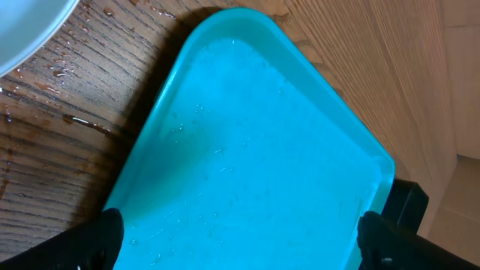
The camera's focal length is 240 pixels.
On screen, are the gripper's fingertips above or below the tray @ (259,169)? below
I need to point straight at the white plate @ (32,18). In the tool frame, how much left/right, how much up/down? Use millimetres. left: 70 mm; up: 72 mm
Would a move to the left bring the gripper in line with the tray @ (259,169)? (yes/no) no
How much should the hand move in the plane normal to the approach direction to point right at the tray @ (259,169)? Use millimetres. right: 15 mm; down: 39 mm
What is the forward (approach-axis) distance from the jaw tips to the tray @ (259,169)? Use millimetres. approx. 94 mm
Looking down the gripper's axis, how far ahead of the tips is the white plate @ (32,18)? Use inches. approx. 0.8 in
